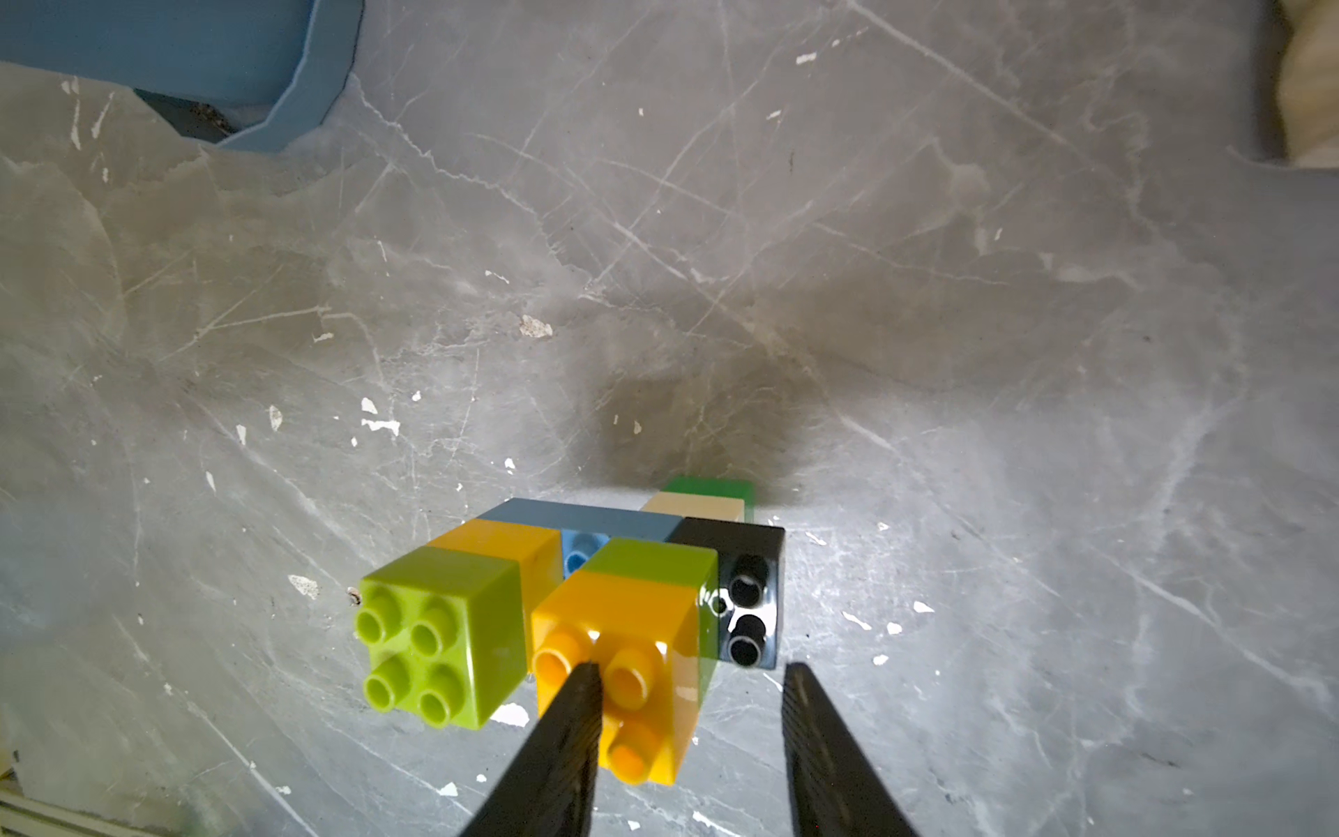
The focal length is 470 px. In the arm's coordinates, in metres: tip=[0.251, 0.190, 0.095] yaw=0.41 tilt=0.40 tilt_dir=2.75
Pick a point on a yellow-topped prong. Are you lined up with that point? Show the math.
Yellow-topped prong: pixel (615, 637)
Spot straight below the gripper: (689, 687)
Error right in the image ≈ -0.013 m
Error up in the image ≈ 0.013 m
Image right, in the arm's axes = (cos(yaw), sin(yaw)) = (cos(0.41), sin(0.41)) = (0.917, 0.399)
Image up, in the arm's axes = (-sin(yaw), cos(yaw)) = (-0.399, 0.917)
Move = error right × image right + error up × image up = -0.013 × (0.917, 0.399) + 0.013 × (-0.399, 0.917) = (-0.017, 0.007) m
New position = tip + move = (0.251, 0.190) + (-0.017, 0.007) = (0.234, 0.197) m
Length of the move = √((-0.017)² + 0.007²) = 0.018 m
Lined up (within 0.02 m)? 0.018 < 0.02, so yes
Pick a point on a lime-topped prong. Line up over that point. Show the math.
Lime-topped prong: pixel (442, 637)
Spot straight below the gripper: (689, 687)
Error right in the image ≈ -0.053 m
Error up in the image ≈ 0.006 m
Image right, in the arm's axes = (cos(yaw), sin(yaw)) = (cos(0.41), sin(0.41)) = (0.917, 0.399)
Image up, in the arm's axes = (-sin(yaw), cos(yaw)) = (-0.399, 0.917)
Move = error right × image right + error up × image up = -0.053 × (0.917, 0.399) + 0.006 × (-0.399, 0.917) = (-0.051, -0.016) m
New position = tip + move = (0.251, 0.190) + (-0.051, -0.016) = (0.200, 0.174) m
Length of the move = √((-0.051)² + (-0.016)²) = 0.053 m
Already lined up (within 0.02 m)? 0.053 ≥ 0.02, so no
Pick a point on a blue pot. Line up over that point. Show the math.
Blue pot: pixel (180, 58)
Spot straight below the gripper: (689, 687)
Error right in the image ≈ -0.199 m
Error up in the image ≈ 0.153 m
Image right, in the arm's axes = (cos(yaw), sin(yaw)) = (cos(0.41), sin(0.41)) = (0.917, 0.399)
Image up, in the arm's axes = (-sin(yaw), cos(yaw)) = (-0.399, 0.917)
Move = error right × image right + error up × image up = -0.199 × (0.917, 0.399) + 0.153 × (-0.399, 0.917) = (-0.244, 0.061) m
New position = tip + move = (0.251, 0.190) + (-0.244, 0.061) = (0.007, 0.251) m
Length of the move = √((-0.244)² + 0.061²) = 0.252 m
Already lined up (within 0.02 m)? 0.252 ≥ 0.02, so no
